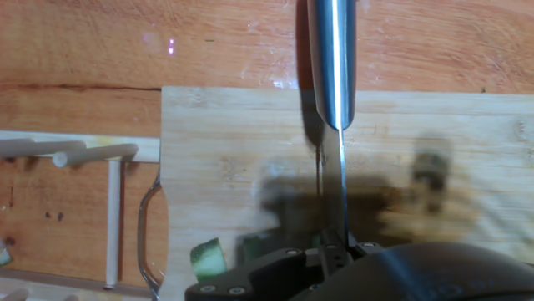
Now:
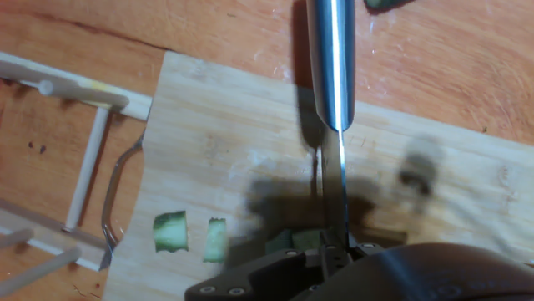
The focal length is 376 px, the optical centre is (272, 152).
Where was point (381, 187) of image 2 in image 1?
[400, 168]
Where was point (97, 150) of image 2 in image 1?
[115, 202]
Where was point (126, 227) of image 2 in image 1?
[164, 268]
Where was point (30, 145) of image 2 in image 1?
[47, 215]
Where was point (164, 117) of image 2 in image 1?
[174, 154]
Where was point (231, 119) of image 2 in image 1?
[240, 140]
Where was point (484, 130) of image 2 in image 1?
[483, 91]
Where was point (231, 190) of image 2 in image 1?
[257, 207]
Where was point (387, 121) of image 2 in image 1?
[389, 104]
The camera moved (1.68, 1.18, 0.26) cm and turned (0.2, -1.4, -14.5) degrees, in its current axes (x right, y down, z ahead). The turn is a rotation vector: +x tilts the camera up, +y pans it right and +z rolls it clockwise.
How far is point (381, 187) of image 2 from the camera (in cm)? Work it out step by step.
Same point in image 1: (400, 168)
Lens distortion: small
With the camera's turn undone = (400, 168) rotated by (-0.2, 1.4, 14.5) degrees = (402, 202)
Disparity in x = 402 - 381 = 21 px
Pixels from centre = 402 - 272 = 130 px
Depth = (focal length * move right - pixels from centre * move ahead) / disparity = (376 * 1.68 - 130 * 0.26) / 21 = (631.68 - 33.8) / 21 = 597.88 / 21 = 28.5 cm
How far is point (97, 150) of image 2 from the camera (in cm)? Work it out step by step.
Same point in image 1: (115, 202)
Lens distortion: small
With the camera's turn undone = (115, 202) rotated by (-0.2, 1.4, 14.5) degrees = (118, 163)
Disparity in x = 118 - 97 = 21 px
Pixels from centre = 118 - 272 = -154 px
Depth = (focal length * move right - pixels from centre * move ahead) / disparity = (376 * 1.68 - (-154) * 0.26) / 21 = (631.68 - (-40.04)) / 21 = 671.72 / 21 = 32.0 cm
